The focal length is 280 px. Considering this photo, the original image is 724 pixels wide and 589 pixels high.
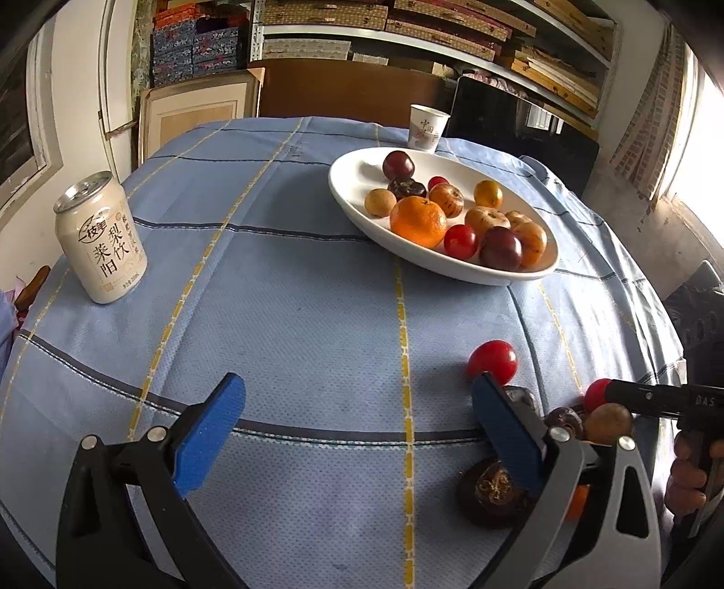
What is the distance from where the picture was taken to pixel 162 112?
33.39 inches

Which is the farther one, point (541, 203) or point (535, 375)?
point (541, 203)

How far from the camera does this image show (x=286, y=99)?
99.1 cm

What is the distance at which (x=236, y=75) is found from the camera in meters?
0.852

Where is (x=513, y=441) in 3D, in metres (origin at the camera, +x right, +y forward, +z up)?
(0.049, 0.070, -0.045)

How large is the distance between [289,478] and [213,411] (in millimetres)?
64

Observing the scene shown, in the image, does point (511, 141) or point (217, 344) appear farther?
point (511, 141)

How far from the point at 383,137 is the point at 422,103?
84.0cm

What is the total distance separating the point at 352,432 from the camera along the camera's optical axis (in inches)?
5.39

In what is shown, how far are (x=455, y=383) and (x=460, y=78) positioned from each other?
129.5cm

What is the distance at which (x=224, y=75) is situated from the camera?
0.846m

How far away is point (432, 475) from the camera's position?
0.124 meters

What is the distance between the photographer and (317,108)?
3.409 feet

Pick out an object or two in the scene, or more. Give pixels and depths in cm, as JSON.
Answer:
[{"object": "dark round fruit", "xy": [491, 495], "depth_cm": 10.0}, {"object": "blue checked cloth", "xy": [295, 317], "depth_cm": 18.1}]

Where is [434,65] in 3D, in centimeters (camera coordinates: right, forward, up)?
(36.2, 94.1, 110.5)

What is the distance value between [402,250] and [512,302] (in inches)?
4.52

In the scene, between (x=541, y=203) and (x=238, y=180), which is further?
(x=541, y=203)

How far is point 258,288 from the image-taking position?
191mm
